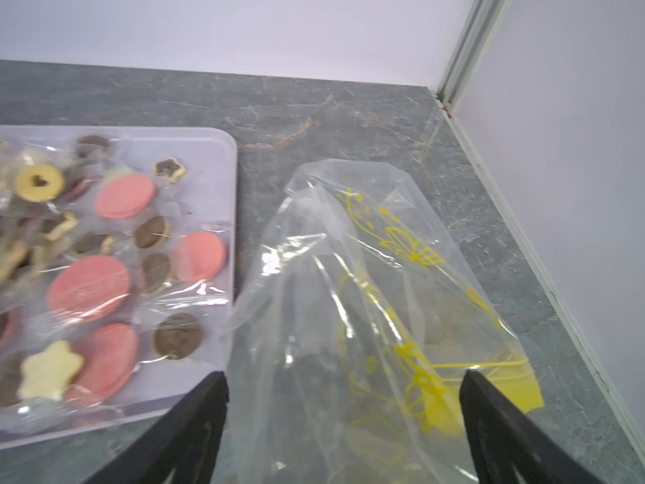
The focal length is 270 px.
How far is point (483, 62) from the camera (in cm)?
43.1
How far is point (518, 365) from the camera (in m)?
0.23
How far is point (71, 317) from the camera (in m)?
0.18
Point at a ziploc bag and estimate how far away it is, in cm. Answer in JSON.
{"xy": [394, 298], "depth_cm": 24.8}
